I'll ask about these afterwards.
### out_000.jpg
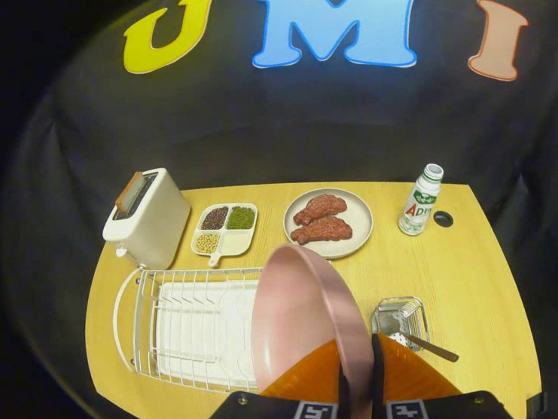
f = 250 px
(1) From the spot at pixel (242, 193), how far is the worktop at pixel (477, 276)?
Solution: Roughly 636 mm.
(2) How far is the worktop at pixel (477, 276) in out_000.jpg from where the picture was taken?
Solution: Roughly 369 mm.
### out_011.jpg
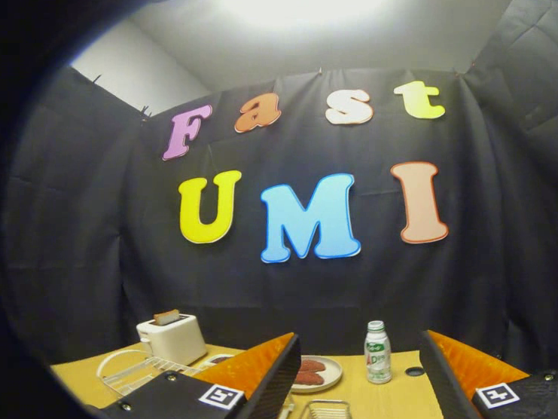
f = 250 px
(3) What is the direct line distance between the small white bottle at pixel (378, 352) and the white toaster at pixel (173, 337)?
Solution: Roughly 565 mm.
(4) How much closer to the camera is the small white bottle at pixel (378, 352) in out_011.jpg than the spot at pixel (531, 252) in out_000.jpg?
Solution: 73 mm.
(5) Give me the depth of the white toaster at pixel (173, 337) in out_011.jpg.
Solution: Roughly 582 mm.
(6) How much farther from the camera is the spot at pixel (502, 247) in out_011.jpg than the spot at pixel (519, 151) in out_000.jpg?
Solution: 73 mm.
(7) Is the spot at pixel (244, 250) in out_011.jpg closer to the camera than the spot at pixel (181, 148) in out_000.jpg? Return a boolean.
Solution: False
